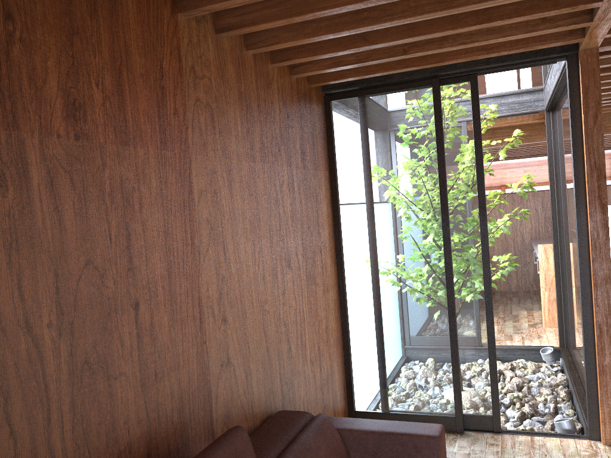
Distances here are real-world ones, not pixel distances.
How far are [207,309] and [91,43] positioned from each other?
3.38ft

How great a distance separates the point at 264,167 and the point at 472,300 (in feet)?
5.43

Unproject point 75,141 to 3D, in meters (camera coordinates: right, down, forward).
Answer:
(-0.67, -0.26, 1.49)

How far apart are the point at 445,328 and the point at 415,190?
913 mm

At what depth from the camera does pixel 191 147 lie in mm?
2046

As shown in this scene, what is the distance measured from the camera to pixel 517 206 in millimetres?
8246

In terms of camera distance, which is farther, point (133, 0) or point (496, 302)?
point (496, 302)

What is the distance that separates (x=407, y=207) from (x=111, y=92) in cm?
220

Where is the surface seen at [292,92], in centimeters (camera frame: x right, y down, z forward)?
(-13, -80, 305)

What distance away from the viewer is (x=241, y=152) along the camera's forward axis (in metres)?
2.42

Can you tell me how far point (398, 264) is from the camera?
3.49 meters

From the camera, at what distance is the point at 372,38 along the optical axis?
103 inches

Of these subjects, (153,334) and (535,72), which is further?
(535,72)

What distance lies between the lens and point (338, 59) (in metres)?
2.96

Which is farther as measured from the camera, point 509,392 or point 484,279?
point 509,392

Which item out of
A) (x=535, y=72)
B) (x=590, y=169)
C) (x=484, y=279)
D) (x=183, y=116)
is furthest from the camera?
(x=535, y=72)

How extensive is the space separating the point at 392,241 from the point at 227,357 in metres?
1.63

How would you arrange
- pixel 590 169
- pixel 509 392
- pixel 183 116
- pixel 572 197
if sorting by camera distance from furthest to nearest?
1. pixel 509 392
2. pixel 572 197
3. pixel 590 169
4. pixel 183 116

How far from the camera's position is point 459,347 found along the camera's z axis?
3.43 meters

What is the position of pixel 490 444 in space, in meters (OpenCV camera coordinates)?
(1.08, 1.29, 3.22)

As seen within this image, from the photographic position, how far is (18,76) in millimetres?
1333

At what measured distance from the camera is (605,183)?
3.01m

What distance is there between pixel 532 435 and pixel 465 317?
0.82 metres
